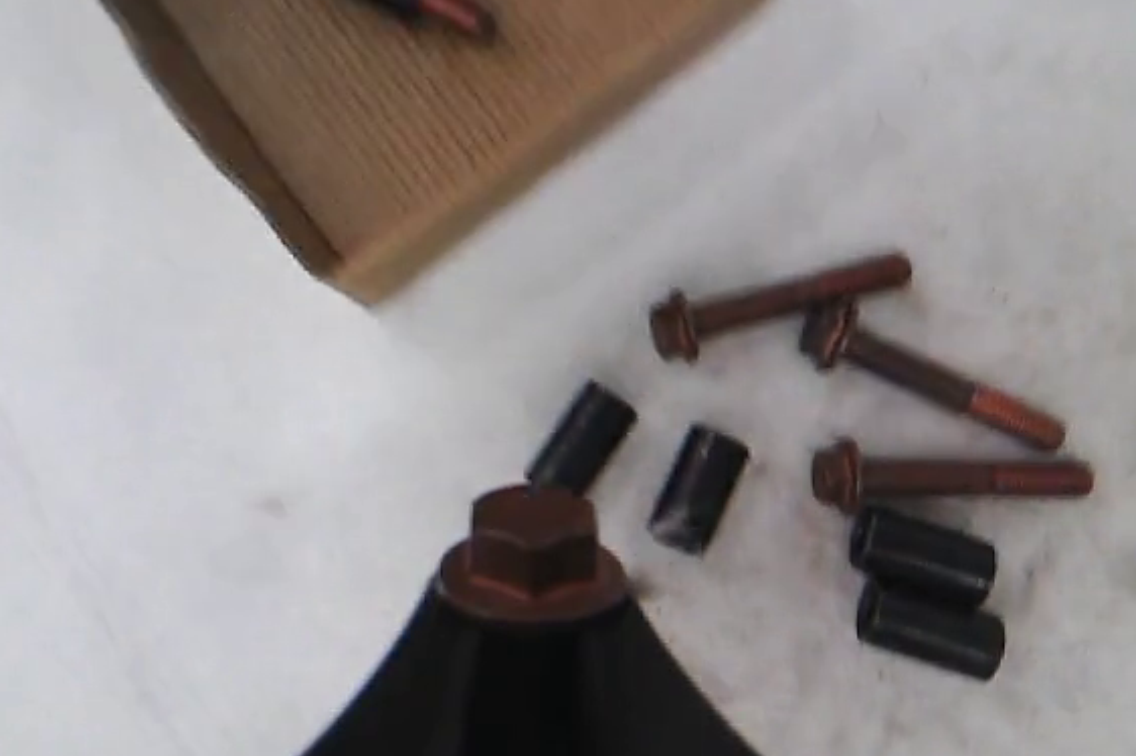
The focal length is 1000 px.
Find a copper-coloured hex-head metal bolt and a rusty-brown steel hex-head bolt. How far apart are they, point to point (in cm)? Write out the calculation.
Copper-coloured hex-head metal bolt: pixel (852, 480), depth ≈ 27.9 cm
Rusty-brown steel hex-head bolt: pixel (532, 562), depth ≈ 10.1 cm
Difference in the image plane ≈ 9.4 cm
Depth difference = 27.9 - 10.1 = 17.8 cm
Distance = sqrt(difference in the image plane^2 + depth difference^2) = sqrt(9.4^2 + 17.8^2) = 20.1 cm
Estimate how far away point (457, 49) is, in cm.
31.5
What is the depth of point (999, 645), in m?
0.27
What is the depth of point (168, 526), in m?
0.31
